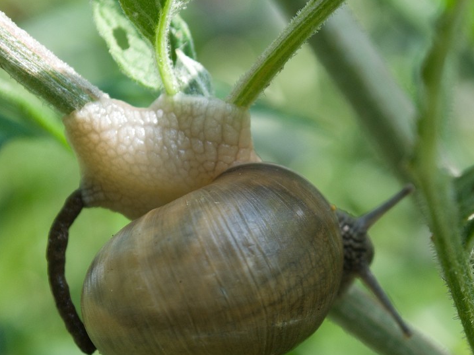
Taking depth into account, what's the distance between the surface at <185, 311> and the surface at <204, 269> (cm)? Format: JSON -> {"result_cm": 0.5}
Could you work out the distance between the brown shell at <217, 276> and the surface at <473, 186> (cm)? Format: JSON -> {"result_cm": 3.2}
Estimate how far from the lens the brown shell at <217, 276> is. In cm, please. Format: JSON -> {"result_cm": 13.5}
Depth to the surface at <197, 161>, please. In cm, please. Format: JSON -> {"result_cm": 15.3}
I need to know if the surface at <204, 269> is closer than 20 cm to the camera. Format: JSON -> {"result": true}
Determine whether the surface at <185, 311> is located at a distance greater than 6 cm from the camera. Format: JSON -> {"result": true}
I want to know how far the surface at <473, 186> is from the camera. In cm, please. Format: JSON -> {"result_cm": 12.2}
